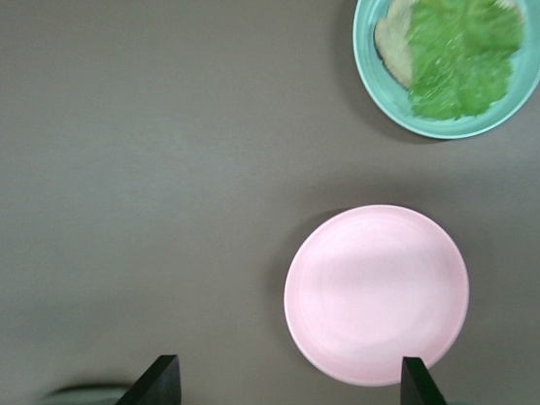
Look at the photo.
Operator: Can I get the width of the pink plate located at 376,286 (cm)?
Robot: Around 19.9 cm
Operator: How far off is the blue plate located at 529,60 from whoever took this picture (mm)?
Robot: Around 383 mm
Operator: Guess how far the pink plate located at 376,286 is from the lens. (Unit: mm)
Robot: Around 423 mm
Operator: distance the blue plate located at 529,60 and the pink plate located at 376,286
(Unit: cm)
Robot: Around 28.4 cm
